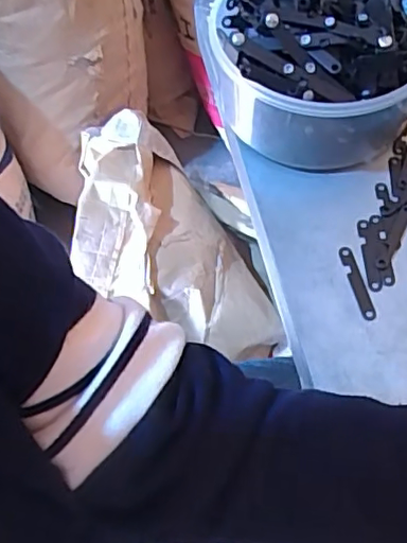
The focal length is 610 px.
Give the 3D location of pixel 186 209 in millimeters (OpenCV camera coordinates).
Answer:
(-32, -115, 1138)

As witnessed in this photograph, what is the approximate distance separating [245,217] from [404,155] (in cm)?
68.9

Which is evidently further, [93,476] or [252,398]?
[252,398]

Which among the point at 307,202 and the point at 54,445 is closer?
the point at 54,445

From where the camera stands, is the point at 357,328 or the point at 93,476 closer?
the point at 93,476

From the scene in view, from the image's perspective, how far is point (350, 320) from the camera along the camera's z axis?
1.209 feet

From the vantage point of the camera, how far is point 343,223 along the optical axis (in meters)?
0.401

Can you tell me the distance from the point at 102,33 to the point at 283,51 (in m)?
0.824

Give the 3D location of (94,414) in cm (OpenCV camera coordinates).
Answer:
(-4.4, 5.9, 25.0)

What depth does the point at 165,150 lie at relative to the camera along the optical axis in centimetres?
116.7

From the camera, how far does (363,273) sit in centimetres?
38.4

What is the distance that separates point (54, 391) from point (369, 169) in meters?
0.277

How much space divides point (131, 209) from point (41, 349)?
82.3cm

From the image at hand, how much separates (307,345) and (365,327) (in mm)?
38

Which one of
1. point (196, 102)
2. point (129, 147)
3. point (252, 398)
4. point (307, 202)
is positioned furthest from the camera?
point (196, 102)

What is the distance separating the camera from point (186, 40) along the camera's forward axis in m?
1.365

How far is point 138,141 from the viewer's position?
114.0 cm

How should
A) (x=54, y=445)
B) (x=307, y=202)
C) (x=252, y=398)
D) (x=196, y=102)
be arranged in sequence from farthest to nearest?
(x=196, y=102), (x=307, y=202), (x=252, y=398), (x=54, y=445)

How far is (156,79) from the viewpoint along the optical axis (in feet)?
5.015

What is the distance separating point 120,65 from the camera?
1.207 m

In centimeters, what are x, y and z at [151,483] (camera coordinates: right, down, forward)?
(-2.3, 9.4, 26.8)

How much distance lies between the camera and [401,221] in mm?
400

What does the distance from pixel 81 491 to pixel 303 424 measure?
0.352 feet
